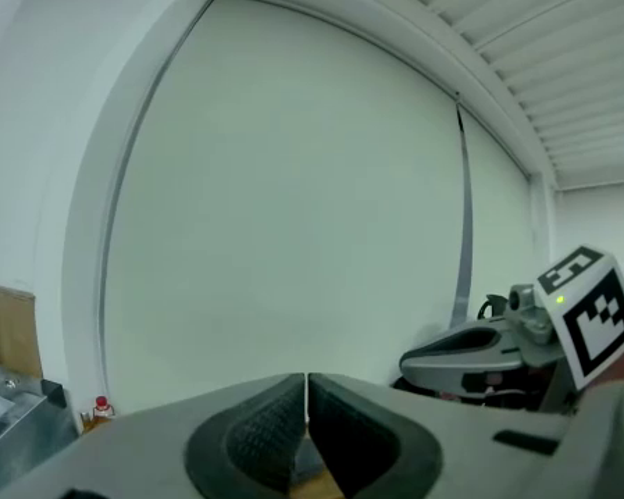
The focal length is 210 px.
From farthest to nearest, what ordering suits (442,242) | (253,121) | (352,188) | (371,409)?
(442,242) → (352,188) → (253,121) → (371,409)

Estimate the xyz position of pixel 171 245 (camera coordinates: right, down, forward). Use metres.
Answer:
(-0.428, -0.019, 0.567)

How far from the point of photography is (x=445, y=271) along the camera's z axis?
3.643 feet

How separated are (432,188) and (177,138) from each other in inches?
49.25

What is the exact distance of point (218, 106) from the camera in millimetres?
663

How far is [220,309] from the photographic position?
61.0 centimetres

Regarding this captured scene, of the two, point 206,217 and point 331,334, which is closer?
point 206,217

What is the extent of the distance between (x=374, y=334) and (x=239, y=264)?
638mm

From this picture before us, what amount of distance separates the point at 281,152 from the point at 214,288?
0.540 metres

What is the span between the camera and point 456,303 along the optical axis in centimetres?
115.7

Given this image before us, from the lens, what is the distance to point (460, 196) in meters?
1.242

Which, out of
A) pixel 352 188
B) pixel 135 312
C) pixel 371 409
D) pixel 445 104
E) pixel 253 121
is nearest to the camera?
pixel 371 409

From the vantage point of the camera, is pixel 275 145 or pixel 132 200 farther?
pixel 275 145

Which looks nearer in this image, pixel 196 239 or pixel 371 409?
pixel 371 409

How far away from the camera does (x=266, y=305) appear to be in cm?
67.5

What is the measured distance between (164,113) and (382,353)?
1317mm

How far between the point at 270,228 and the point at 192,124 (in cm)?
46.9

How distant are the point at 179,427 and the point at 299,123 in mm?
937

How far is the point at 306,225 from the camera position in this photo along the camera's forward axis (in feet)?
2.502

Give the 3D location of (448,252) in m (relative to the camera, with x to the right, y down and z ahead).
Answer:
(0.808, 0.006, 1.133)

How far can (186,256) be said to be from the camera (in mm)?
584

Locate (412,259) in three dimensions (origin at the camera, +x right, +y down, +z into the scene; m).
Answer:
(0.495, 0.043, 0.988)

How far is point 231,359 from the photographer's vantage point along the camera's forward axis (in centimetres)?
60.4
